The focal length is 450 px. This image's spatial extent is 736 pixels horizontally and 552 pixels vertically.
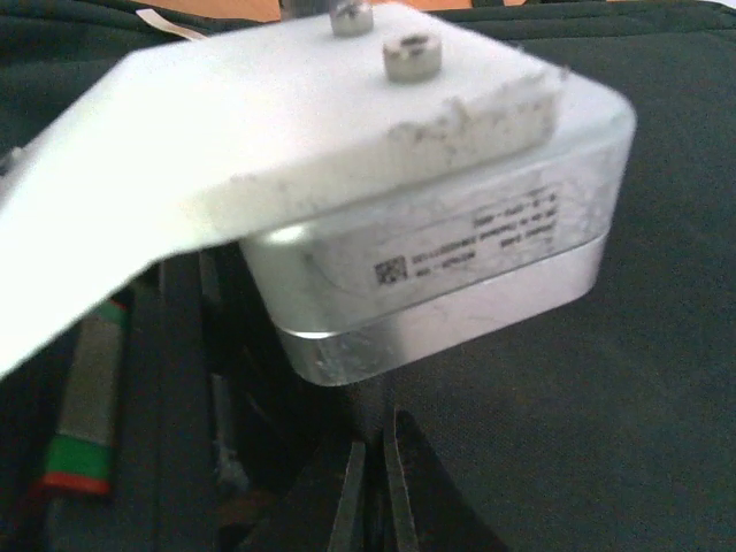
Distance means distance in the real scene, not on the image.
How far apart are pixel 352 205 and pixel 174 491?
4.1 centimetres

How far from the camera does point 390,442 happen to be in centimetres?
7.8

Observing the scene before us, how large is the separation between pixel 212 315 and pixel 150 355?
0.098 feet

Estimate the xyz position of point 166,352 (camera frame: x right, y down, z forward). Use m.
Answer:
(-0.030, 0.011, 0.067)

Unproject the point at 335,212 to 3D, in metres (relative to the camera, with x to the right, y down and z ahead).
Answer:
(-0.004, -0.007, 0.048)

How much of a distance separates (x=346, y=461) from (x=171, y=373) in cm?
3.0

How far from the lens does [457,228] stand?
53mm

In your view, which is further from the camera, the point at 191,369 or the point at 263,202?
the point at 191,369

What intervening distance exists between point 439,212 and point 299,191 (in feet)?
0.052

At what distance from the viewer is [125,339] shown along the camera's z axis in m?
0.062

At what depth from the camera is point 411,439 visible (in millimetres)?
77

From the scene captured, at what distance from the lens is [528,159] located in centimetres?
5.0

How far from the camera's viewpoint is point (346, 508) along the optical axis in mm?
62

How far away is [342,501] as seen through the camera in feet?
0.200

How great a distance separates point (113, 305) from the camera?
0.064 metres
